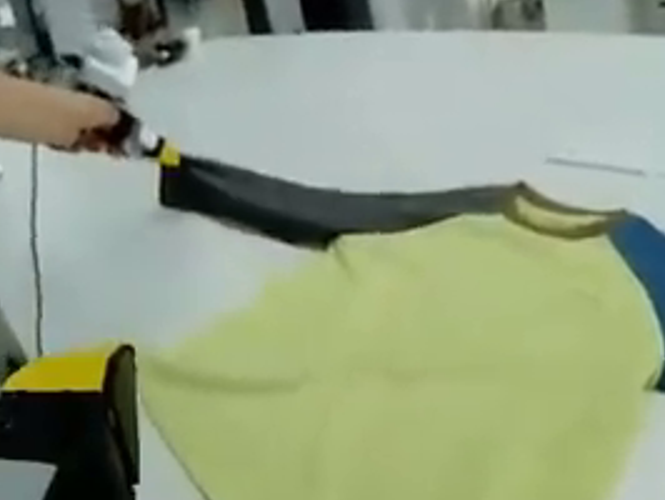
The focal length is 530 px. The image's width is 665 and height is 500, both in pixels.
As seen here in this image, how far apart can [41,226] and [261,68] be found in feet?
2.507

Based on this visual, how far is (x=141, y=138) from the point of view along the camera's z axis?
2.044ft

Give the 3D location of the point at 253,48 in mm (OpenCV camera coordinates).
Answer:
(-259, -617, 1564)

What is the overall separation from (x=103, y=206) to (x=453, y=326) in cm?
59.6

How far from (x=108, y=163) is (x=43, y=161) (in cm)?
24.0

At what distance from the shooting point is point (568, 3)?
2.108 m

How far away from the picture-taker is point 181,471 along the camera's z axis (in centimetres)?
36.0

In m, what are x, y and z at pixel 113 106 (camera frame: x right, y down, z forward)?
(-0.269, -0.159, 0.589)

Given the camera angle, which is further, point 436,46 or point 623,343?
point 436,46

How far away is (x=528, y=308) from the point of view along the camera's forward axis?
1.356ft

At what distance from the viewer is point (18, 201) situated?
2.885 ft

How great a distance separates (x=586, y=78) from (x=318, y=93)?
51.7cm

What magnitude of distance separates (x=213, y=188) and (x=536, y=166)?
0.409 m

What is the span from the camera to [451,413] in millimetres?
352

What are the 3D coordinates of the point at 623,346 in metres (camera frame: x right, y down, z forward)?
(0.208, 0.082, 0.347)

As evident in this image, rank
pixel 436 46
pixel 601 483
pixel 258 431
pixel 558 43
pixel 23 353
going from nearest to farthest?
pixel 601 483, pixel 258 431, pixel 23 353, pixel 558 43, pixel 436 46

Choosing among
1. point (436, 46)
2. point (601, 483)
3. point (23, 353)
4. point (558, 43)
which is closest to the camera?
point (601, 483)

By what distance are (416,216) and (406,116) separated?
319 millimetres

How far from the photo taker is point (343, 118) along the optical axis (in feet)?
2.887

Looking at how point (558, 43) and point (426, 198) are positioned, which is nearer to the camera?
point (426, 198)

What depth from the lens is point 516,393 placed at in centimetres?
34.8

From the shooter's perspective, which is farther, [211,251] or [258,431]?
[211,251]

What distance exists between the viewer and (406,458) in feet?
1.090
